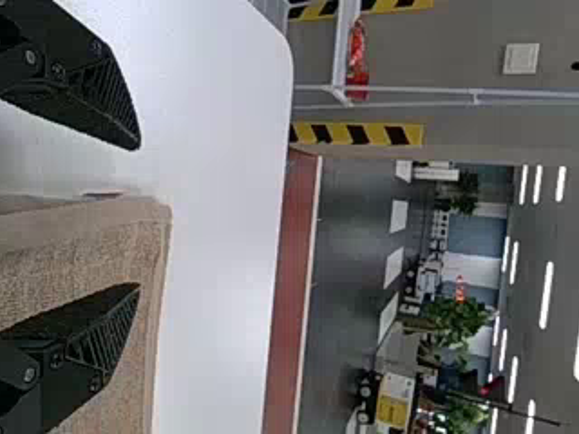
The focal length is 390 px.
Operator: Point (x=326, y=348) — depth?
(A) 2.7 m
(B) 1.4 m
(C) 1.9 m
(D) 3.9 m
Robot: D
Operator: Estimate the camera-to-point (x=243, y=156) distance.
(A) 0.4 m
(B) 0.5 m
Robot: A
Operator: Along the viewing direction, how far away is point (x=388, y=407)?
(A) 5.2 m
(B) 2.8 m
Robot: A
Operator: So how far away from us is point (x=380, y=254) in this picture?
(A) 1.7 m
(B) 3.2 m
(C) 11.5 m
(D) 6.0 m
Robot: D
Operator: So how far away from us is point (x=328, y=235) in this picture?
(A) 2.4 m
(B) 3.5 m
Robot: B
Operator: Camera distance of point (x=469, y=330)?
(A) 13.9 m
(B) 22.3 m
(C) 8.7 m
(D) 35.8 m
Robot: C
